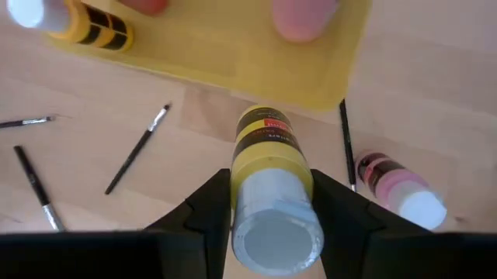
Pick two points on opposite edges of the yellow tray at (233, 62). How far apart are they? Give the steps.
Physical size ≈ 28.9 cm
Opposite edges: (81, 55), (354, 55)
Apparent size = 354 - 81 = 273 px
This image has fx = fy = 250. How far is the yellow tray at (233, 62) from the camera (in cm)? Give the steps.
Depth = focal length * physical size / apparent size = 250 * 28.9 / 273 = 26.5 cm
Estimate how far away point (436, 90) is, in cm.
22.9
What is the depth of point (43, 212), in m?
0.332
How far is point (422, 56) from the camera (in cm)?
22.5
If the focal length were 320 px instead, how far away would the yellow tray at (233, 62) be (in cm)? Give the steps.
Depth = focal length * physical size / apparent size = 320 * 28.9 / 273 = 33.9 cm
